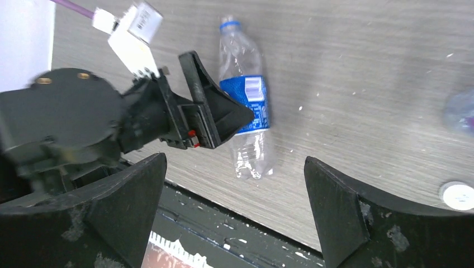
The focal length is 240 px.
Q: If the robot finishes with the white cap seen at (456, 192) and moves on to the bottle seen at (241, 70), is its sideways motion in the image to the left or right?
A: Left.
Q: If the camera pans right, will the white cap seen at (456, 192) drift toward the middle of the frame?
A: Yes.
